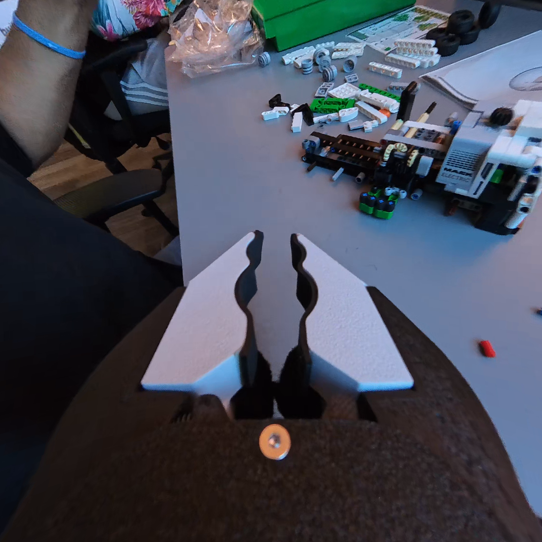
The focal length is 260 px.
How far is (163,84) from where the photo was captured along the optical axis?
0.89 meters

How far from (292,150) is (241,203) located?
0.10m

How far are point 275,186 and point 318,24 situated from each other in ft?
1.27

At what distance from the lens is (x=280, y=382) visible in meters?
0.18

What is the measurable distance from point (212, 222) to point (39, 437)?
0.21 meters

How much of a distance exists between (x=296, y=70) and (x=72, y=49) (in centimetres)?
31.4

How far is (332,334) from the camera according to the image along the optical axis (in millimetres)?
76

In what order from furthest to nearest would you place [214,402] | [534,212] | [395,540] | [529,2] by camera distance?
[529,2] > [534,212] > [214,402] > [395,540]

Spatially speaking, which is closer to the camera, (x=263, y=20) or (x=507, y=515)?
(x=507, y=515)

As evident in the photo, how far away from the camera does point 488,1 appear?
1.106 feet

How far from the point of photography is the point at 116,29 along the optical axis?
769 mm

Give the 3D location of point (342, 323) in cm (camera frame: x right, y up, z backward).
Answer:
(2.2, -1.6, -8.0)

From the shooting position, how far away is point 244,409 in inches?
6.98

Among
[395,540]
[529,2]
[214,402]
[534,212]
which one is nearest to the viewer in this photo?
[395,540]

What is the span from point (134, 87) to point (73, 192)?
2.259 feet

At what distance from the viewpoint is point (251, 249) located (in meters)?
0.12

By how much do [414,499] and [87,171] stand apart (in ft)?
7.73

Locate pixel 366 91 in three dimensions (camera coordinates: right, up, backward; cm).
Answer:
(12.6, 23.6, -32.9)

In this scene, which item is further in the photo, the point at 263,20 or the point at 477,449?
the point at 263,20

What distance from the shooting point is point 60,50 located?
12.96 inches

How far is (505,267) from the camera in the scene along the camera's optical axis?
0.616 feet

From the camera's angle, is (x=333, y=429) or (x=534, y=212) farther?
(x=534, y=212)

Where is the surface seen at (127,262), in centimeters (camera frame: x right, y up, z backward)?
(-16.4, 1.0, -30.4)
